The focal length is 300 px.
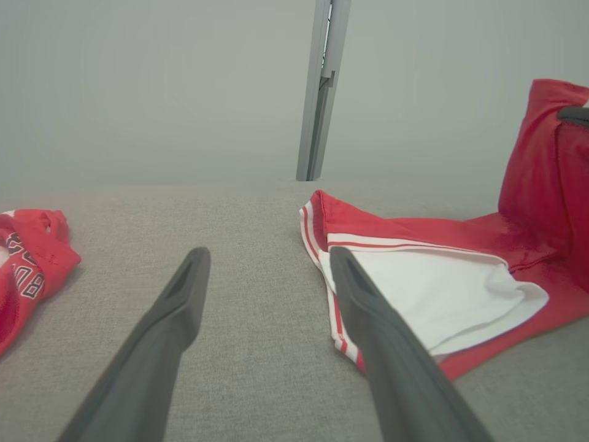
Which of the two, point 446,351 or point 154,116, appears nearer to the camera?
point 446,351

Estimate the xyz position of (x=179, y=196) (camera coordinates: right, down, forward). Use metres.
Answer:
(-0.149, -0.031, 0.386)

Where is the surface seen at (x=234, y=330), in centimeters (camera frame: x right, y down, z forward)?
(-4.2, 7.7, 20.5)

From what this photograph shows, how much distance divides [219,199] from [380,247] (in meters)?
0.211

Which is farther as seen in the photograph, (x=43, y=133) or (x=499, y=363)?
(x=43, y=133)

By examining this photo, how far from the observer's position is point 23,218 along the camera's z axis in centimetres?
24.4

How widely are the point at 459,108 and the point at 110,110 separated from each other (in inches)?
32.43

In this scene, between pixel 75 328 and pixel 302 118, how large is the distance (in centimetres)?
63.7

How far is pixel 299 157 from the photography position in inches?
30.23

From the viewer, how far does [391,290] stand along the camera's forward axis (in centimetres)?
24.6

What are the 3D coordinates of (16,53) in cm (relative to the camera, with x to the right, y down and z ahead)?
(-52.3, -32.0, 52.7)

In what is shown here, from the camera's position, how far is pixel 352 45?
26.49 inches

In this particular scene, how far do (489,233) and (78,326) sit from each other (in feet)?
1.222

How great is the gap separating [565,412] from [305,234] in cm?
22.6

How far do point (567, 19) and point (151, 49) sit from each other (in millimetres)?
949

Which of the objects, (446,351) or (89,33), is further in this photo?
(89,33)

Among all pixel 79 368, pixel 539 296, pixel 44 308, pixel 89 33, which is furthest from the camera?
pixel 89 33

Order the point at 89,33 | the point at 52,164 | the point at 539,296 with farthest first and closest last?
the point at 52,164 → the point at 89,33 → the point at 539,296

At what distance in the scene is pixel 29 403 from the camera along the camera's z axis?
150 mm

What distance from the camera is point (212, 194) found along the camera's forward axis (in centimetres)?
39.8

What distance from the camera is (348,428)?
6.49 inches

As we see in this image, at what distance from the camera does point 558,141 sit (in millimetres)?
273

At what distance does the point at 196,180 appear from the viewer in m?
0.736
